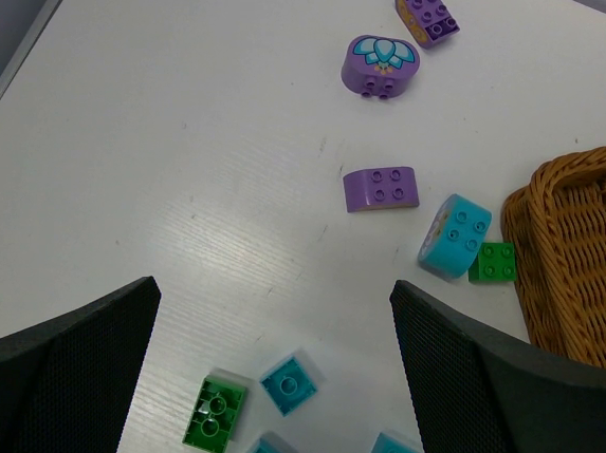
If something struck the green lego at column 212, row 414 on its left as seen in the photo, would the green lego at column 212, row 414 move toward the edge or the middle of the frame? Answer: the middle
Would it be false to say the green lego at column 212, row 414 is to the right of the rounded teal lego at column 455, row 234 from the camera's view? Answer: yes
